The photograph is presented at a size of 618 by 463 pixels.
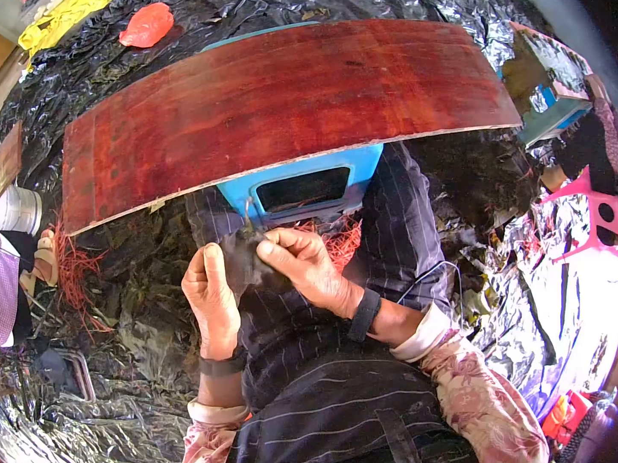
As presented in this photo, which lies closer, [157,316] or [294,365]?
[294,365]

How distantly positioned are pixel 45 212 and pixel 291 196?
44.89 inches

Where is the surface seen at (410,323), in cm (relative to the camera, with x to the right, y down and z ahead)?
(13.6, 11.4, 30.8)

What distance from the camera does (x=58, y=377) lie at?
0.637m

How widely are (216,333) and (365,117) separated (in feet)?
1.142

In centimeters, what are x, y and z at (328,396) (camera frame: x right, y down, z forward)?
(2.8, 16.9, 23.3)

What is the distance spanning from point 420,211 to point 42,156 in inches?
62.76

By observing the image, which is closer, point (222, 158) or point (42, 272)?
point (222, 158)

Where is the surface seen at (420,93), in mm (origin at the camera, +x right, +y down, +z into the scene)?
(193, -219, 357)

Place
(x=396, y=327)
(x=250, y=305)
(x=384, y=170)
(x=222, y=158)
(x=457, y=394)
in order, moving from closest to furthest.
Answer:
(x=457, y=394)
(x=396, y=327)
(x=222, y=158)
(x=250, y=305)
(x=384, y=170)

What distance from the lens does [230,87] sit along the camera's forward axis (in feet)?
1.150

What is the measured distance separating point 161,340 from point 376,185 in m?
0.728

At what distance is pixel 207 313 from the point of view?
0.887 ft

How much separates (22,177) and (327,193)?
4.975ft

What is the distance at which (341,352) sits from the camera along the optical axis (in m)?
0.322

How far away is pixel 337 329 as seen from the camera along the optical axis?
1.181 ft

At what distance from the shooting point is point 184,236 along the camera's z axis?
29.45 inches

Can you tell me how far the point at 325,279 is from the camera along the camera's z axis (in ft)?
0.966

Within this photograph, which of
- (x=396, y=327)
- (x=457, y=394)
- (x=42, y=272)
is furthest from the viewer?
(x=42, y=272)

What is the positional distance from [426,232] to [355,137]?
9.28 inches

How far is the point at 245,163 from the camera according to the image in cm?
34.1

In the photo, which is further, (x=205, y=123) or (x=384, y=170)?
(x=384, y=170)

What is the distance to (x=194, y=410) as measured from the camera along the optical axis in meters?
0.277
